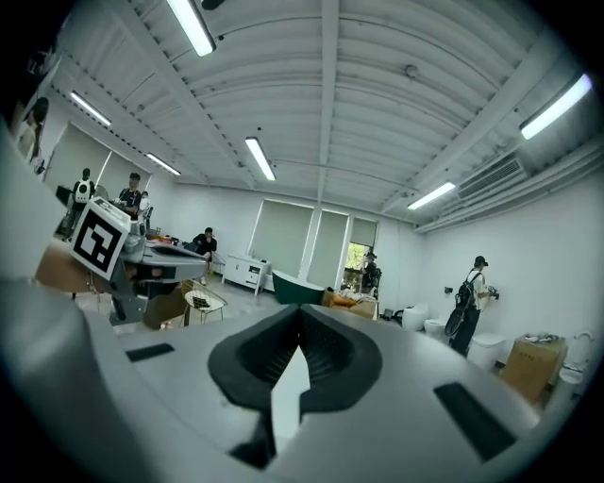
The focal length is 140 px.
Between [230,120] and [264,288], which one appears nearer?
[230,120]

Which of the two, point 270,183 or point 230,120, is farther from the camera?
point 270,183

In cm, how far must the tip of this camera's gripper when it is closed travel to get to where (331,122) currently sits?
206.9

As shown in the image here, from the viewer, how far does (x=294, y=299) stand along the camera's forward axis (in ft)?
9.14

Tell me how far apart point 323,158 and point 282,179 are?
1455 mm

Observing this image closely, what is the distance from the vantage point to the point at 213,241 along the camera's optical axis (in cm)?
320.1

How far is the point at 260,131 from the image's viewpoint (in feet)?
6.09

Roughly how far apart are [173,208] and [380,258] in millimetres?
6986

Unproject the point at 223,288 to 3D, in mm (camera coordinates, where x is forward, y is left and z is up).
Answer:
(2850, 1762, -1129)

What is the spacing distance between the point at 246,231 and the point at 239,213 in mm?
604

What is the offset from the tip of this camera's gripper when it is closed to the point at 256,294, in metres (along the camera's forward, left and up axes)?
(2.882, 1.023, -1.229)

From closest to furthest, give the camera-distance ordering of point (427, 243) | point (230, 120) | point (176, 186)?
point (230, 120)
point (427, 243)
point (176, 186)

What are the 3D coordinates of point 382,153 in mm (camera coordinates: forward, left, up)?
(1725, -1159, 1218)

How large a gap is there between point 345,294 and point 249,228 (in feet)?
9.47

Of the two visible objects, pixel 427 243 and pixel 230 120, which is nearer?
pixel 230 120

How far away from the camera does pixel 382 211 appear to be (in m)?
3.11

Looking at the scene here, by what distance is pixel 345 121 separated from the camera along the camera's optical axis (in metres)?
1.42

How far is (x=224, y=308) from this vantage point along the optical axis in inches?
80.18

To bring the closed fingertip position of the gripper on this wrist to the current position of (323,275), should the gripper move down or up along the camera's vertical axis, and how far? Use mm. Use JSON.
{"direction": "down", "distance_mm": 893}

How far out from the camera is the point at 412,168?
1.76m

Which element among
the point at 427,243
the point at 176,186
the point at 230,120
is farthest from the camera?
the point at 176,186

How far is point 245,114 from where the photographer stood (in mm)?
1543

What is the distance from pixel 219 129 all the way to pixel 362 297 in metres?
3.73

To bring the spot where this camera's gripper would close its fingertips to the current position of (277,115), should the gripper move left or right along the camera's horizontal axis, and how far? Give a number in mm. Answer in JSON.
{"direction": "left", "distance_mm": 312}

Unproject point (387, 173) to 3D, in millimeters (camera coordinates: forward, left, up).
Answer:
(2076, -1431, 1087)

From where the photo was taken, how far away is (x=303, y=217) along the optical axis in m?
3.75

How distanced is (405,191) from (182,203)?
638.2 centimetres
